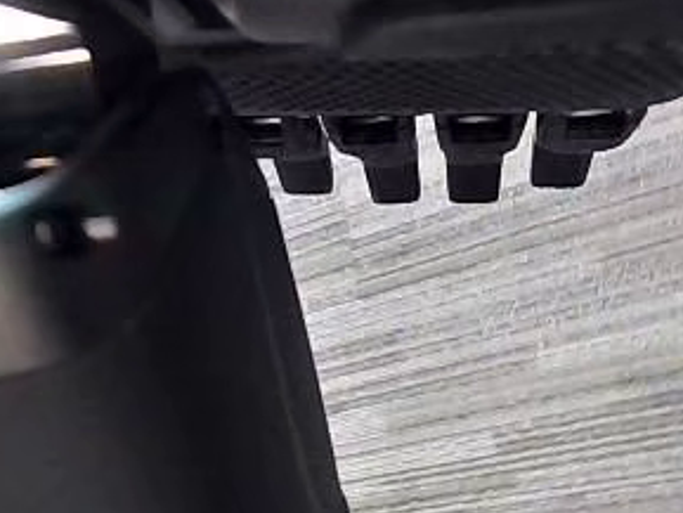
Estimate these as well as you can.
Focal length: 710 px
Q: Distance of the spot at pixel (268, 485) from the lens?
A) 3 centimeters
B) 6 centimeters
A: B
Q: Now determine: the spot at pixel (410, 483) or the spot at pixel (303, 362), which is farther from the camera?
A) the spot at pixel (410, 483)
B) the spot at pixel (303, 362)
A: A
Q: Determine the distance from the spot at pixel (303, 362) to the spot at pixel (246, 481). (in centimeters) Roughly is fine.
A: 2 centimeters
